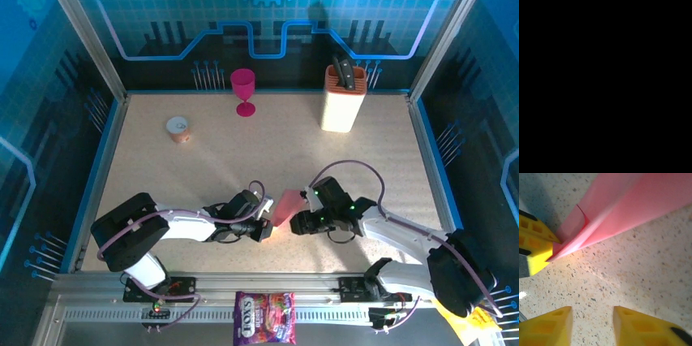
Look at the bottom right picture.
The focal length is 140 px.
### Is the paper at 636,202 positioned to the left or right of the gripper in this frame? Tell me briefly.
Right!

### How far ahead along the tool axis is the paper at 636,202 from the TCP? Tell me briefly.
Estimated 4.9 centimetres.

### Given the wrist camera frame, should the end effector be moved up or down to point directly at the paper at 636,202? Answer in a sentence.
The answer is up.

